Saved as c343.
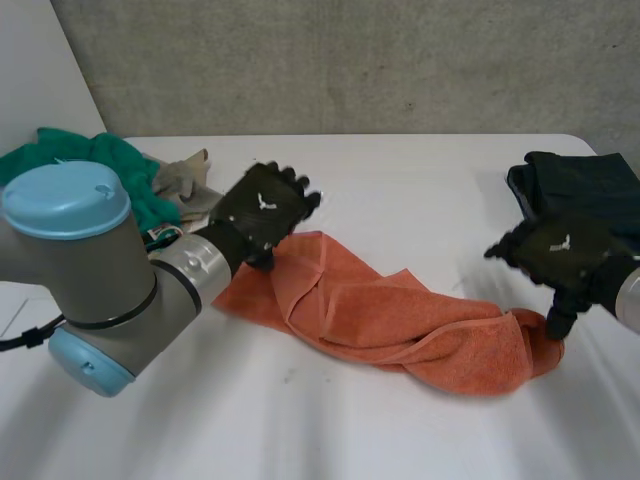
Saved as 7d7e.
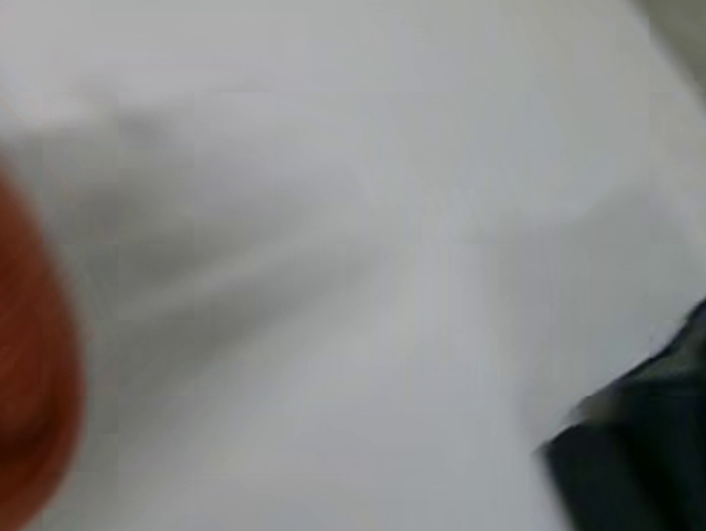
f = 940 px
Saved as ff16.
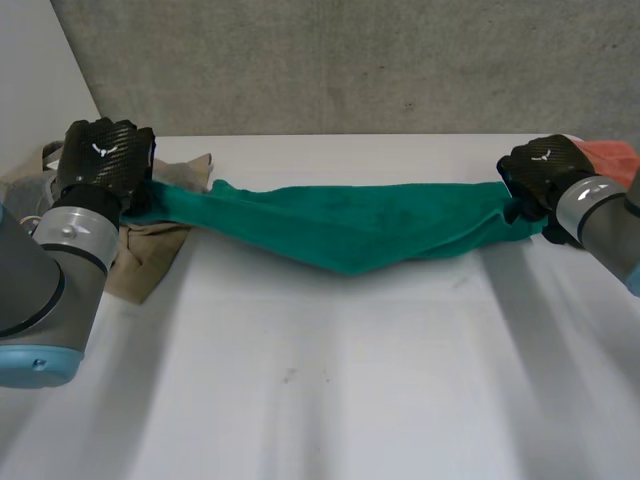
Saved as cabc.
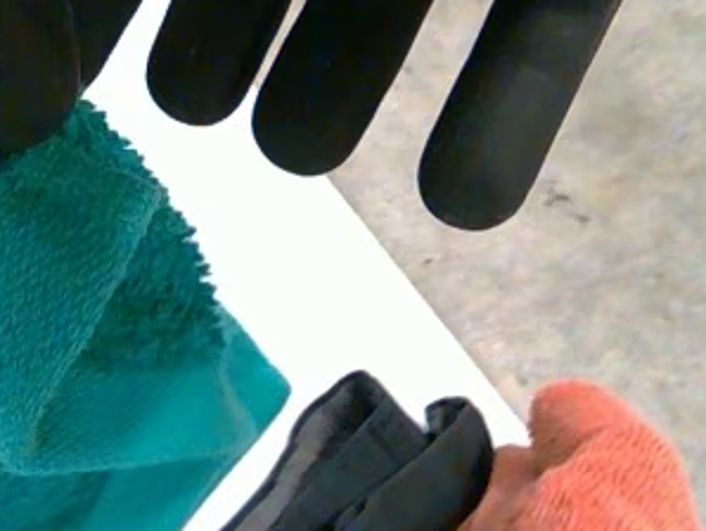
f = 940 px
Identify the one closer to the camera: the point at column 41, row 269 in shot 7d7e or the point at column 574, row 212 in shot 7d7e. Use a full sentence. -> Between the point at column 41, row 269 in shot 7d7e and the point at column 574, row 212 in shot 7d7e, the lens is nearest to the point at column 41, row 269 in shot 7d7e.
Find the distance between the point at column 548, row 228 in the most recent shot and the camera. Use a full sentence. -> The point at column 548, row 228 in the most recent shot has a depth from the camera of 59.8 cm.
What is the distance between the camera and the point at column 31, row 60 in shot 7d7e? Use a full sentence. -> The point at column 31, row 60 in shot 7d7e lies at roughly 26.7 cm from the camera.
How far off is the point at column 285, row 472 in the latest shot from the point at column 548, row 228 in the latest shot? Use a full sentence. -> The direct distance between the point at column 548, row 228 in the latest shot and the point at column 285, row 472 in the latest shot works out to 29.2 cm.
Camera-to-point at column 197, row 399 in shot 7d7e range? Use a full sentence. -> The depth of the point at column 197, row 399 in shot 7d7e is 25.7 cm.
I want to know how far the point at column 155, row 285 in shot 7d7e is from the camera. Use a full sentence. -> The depth at the point at column 155, row 285 in shot 7d7e is 26.3 cm.
